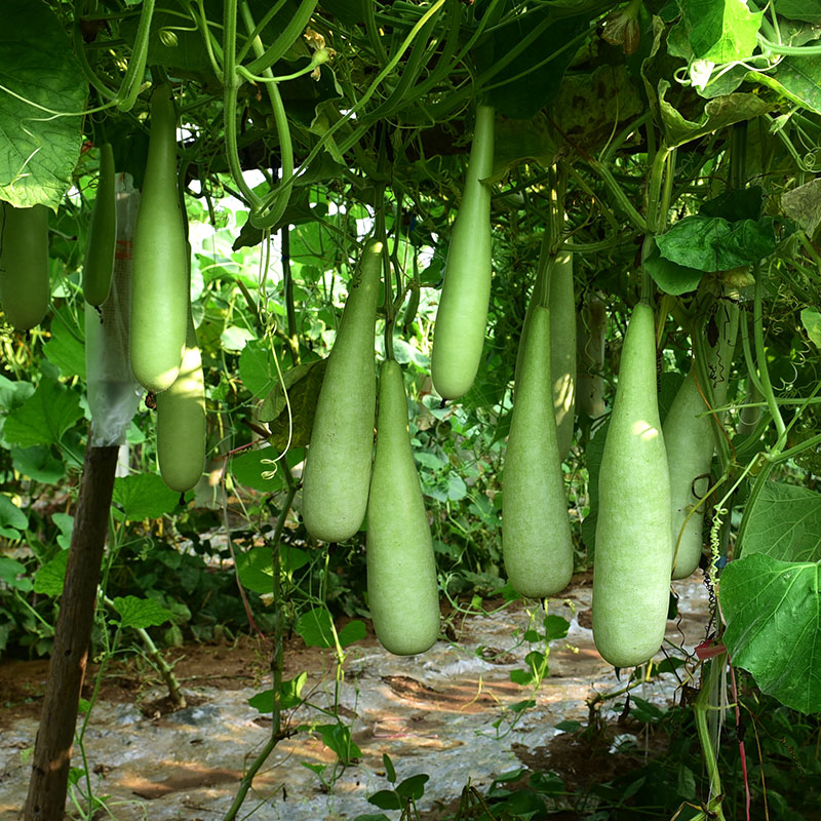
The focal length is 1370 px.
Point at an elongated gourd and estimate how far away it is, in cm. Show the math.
Pixel: (633, 509)
Edges: (627, 666), (639, 303)
Size in pixels = √((639 − 627)² + (666 − 303)²) = 363 px
Physical size ≈ 40.7 cm
Distance = focal length × physical size / size in pixels = 1370 × 40.7 / 363 = 153.6 cm
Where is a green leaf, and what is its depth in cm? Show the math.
Pixel: (716, 242)
Edges: (657, 244), (775, 240)
Size in pixels = √((775 − 657)² + (244 − 240)²) = 118 px
Physical size ≈ 13.6 cm
Distance = focal length × physical size / size in pixels = 1370 × 13.6 / 118 = 157.9 cm
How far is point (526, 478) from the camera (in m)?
1.64
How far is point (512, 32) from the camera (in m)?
1.66
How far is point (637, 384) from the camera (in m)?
1.55
